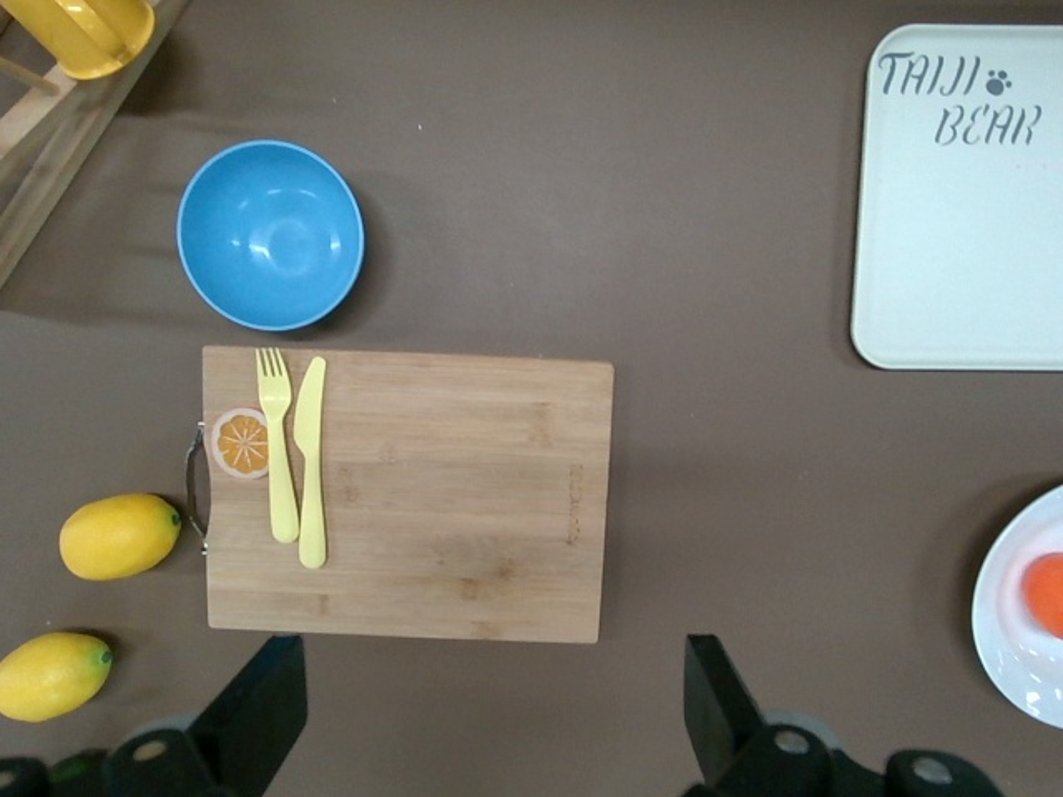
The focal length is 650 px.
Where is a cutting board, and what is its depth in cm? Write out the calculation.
Position in the image: (467, 464)
Edges: (211, 486), (605, 503)
Apparent span = √((605 - 211)² + (503 - 486)²) = 394 px
Real span ≈ 32.0 cm
Depth = focal length × real span / apparent span = 650 × 32.0 / 394 = 52.8 cm
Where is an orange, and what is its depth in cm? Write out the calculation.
Position in the image: (238, 439)
Edges: (239, 409), (239, 477)
Apparent span = 477 - 409 = 68 px
Real span ≈ 5.5 cm
Depth = focal length × real span / apparent span = 650 × 5.5 / 68 = 52.6 cm
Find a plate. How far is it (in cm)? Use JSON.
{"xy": [1020, 655], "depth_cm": 55.0}
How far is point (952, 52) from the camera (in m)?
0.505
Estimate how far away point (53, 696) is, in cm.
49.3
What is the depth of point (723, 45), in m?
0.501
